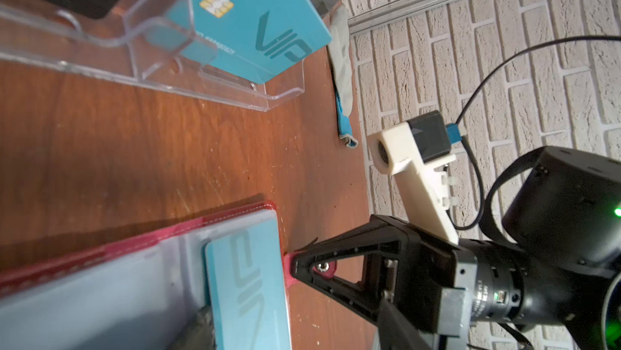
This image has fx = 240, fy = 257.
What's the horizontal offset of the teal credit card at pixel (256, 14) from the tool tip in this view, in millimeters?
16 mm left
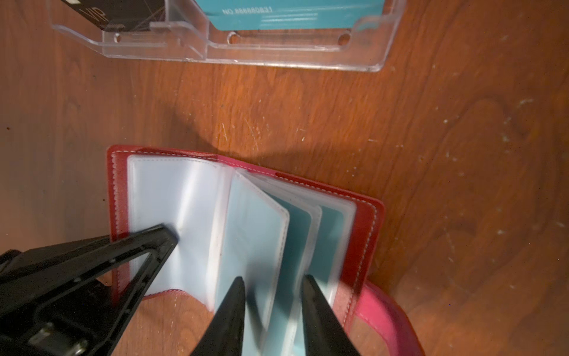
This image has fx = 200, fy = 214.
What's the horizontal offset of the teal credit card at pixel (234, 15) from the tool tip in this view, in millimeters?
18 mm left
